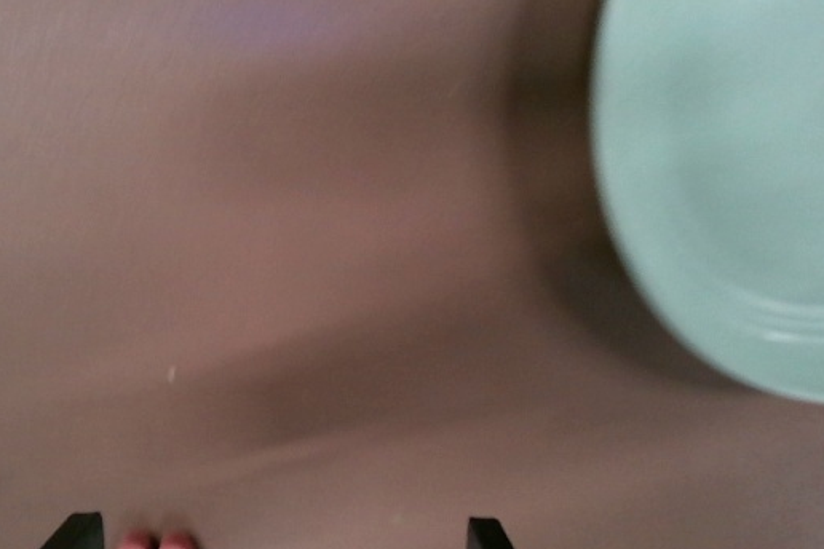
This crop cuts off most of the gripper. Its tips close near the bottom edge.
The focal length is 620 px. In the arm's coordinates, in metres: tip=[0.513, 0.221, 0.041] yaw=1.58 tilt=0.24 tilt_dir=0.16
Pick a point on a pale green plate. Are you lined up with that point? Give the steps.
Pale green plate: pixel (716, 66)
Where the gripper would land: (292, 434)
Gap right in the picture ≈ 0.116 m
Gap up in the picture ≈ 0.116 m
Picture right, in the arm's axes = (cos(yaw), sin(yaw)) = (cos(1.58), sin(1.58)) = (-0.009, 1.000)
Picture up, in the arm's axes = (-sin(yaw), cos(yaw)) = (-1.000, -0.009)
Move = gap right · picture right + gap up · picture up = 0.116 · (-0.009, 1.000) + 0.116 · (-1.000, -0.009) = (-0.117, 0.115) m
Target = tip + move = (0.513, 0.221) + (-0.117, 0.115) = (0.396, 0.336) m
Distance to move = √((-0.117)² + 0.115²) = 0.164 m
Lined up (within 0.02 m)? 0.164 ≥ 0.02, so no
